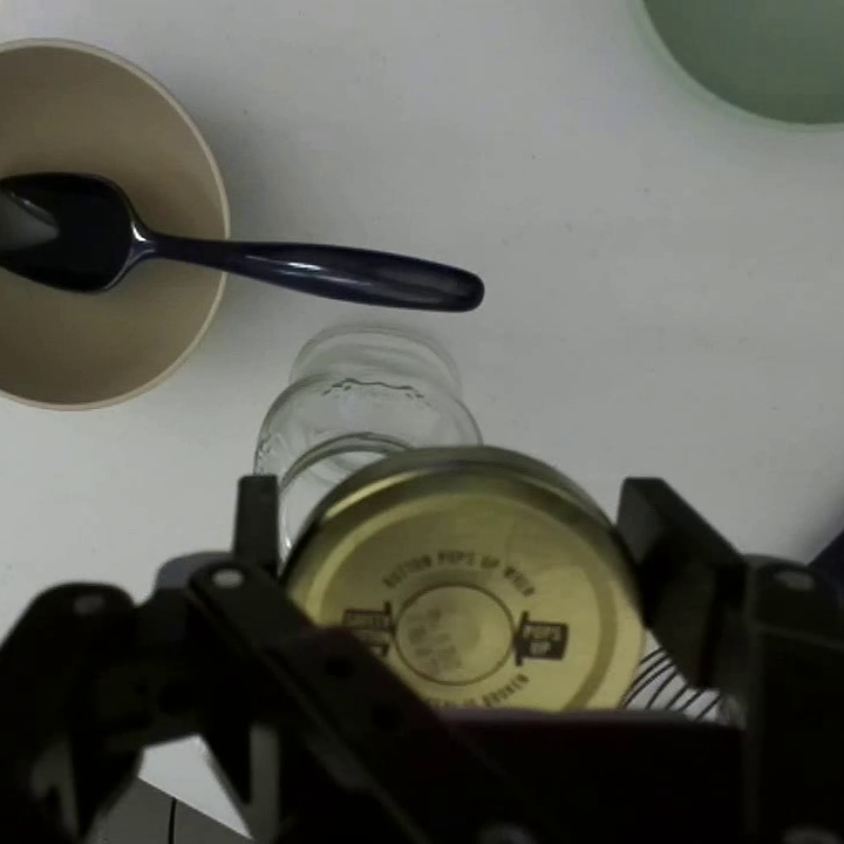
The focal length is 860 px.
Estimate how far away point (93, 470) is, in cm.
45.0
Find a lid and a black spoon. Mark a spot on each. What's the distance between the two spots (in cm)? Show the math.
Lid: at (456, 634), depth ~ 15.0 cm
Black spoon: at (251, 254), depth ~ 31.9 cm
Gap across the image ~ 11.0 cm
Depth gap = 31.9 - 15.0 = 16.9 cm
Total distance = sqrt(gap across the image**2 + depth gap**2) = sqrt(11.0**2 + 16.9**2) = 20.2 cm
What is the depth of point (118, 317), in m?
0.397
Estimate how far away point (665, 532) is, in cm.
14.3
